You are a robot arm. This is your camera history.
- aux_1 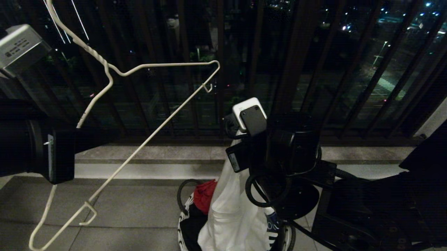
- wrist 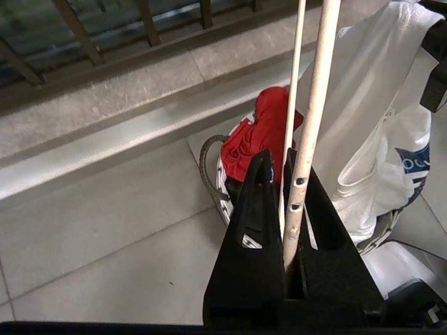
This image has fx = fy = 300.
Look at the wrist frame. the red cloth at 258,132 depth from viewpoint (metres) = 0.60
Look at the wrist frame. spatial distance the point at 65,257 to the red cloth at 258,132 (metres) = 0.68
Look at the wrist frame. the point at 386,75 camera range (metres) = 0.29
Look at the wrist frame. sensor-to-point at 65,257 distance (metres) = 0.89
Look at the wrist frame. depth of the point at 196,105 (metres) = 0.86
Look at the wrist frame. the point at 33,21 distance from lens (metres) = 0.58
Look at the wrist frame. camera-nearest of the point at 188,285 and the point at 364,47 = point at 364,47
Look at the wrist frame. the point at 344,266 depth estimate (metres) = 0.08
